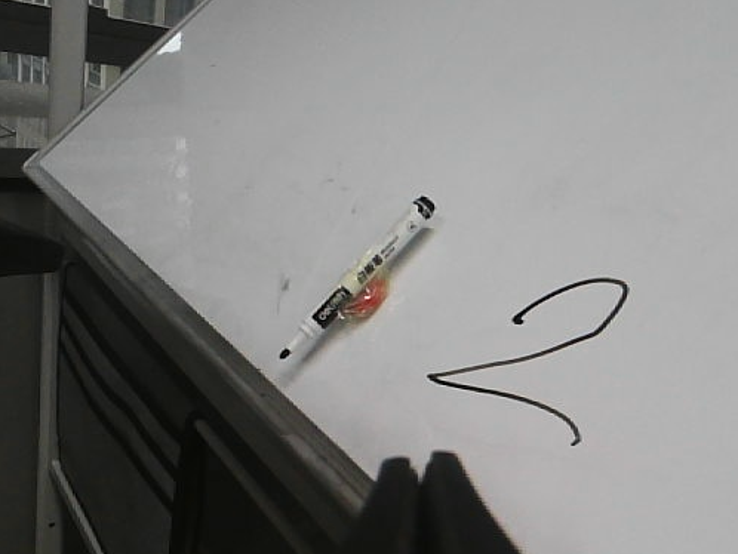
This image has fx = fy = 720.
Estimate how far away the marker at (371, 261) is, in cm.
45.3
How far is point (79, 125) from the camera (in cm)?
87.7
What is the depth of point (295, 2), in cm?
78.5
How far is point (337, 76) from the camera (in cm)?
65.4
